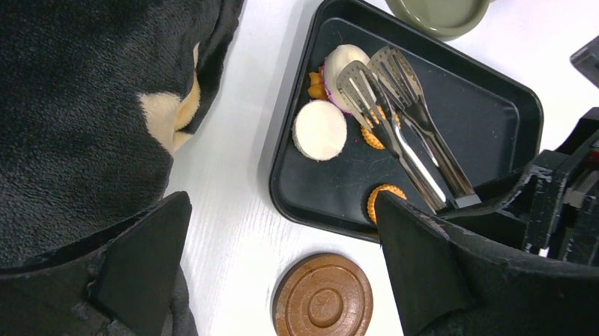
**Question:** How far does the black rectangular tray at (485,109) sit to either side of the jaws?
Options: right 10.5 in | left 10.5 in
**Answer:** right 10.5 in

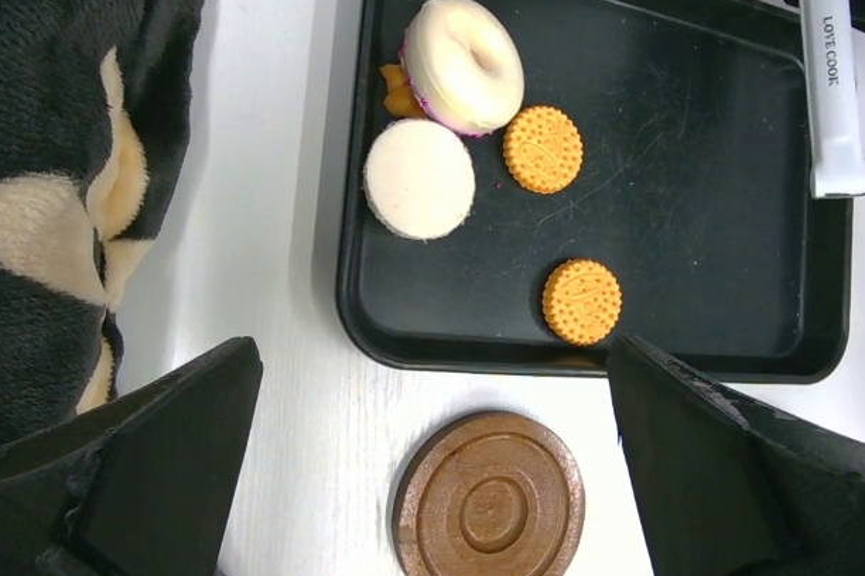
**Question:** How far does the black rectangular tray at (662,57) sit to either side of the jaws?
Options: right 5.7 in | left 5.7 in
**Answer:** right 5.7 in

